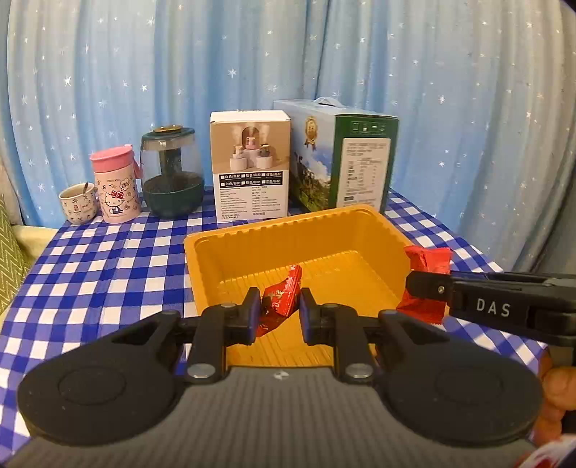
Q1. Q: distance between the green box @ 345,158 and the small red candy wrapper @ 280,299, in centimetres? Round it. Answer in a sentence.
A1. Measured in 3D, the distance from the green box @ 345,158 to the small red candy wrapper @ 280,299 is 30cm.

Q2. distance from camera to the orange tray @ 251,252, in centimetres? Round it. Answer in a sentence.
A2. In camera coordinates, the orange tray @ 251,252 has a depth of 34cm.

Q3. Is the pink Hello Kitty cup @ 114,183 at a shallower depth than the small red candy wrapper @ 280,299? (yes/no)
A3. No

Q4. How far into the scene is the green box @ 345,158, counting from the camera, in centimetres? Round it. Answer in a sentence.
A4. The green box @ 345,158 has a depth from the camera of 39cm.

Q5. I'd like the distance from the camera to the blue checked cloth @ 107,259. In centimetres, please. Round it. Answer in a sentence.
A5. Relative to the camera, the blue checked cloth @ 107,259 sits at a depth of 36cm.

